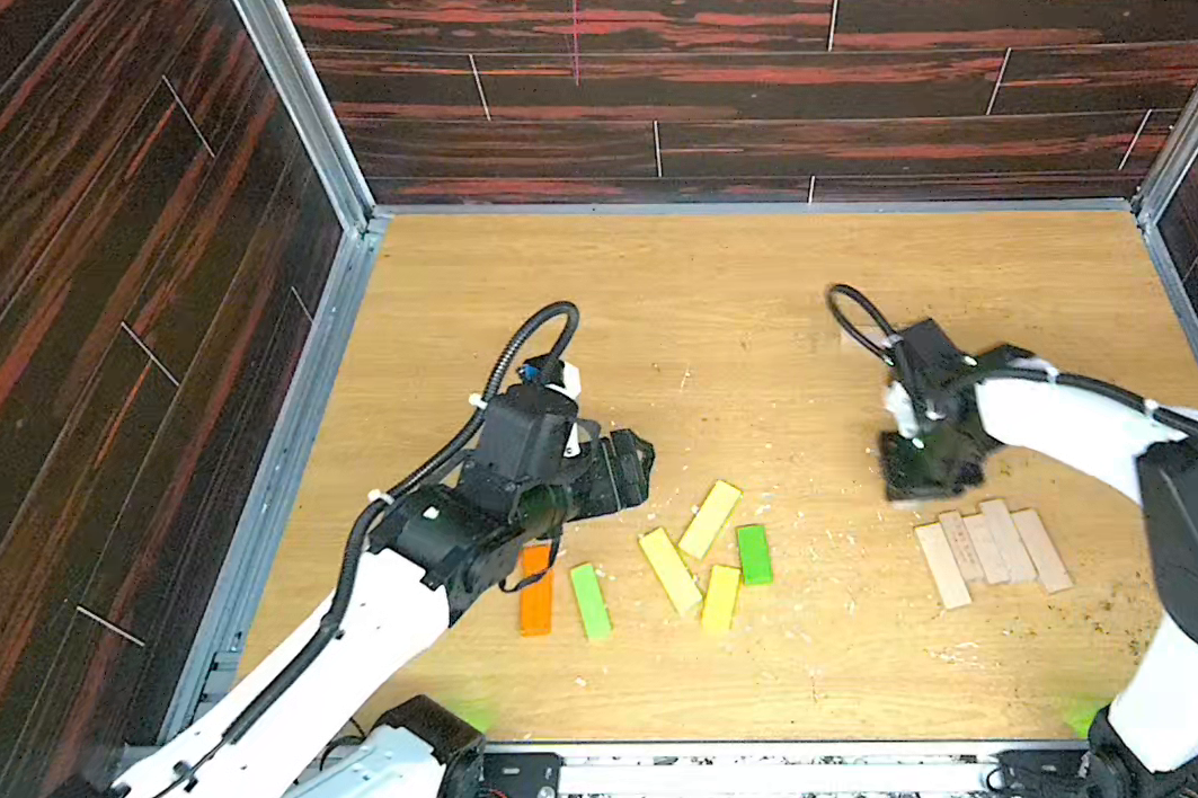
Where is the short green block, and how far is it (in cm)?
(756, 565), 88.4 cm
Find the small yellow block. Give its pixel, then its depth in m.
(724, 579), 0.865 m
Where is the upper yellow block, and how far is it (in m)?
(704, 526), 0.908 m
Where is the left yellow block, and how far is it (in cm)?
(686, 596), 85.9 cm
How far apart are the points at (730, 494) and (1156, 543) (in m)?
0.49
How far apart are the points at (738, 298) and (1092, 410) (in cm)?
58.7
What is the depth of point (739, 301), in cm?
111.2
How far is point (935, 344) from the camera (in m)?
0.78
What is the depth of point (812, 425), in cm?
98.8
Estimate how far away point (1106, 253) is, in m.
1.17
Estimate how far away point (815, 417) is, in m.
1.00
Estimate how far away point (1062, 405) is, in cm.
60.8
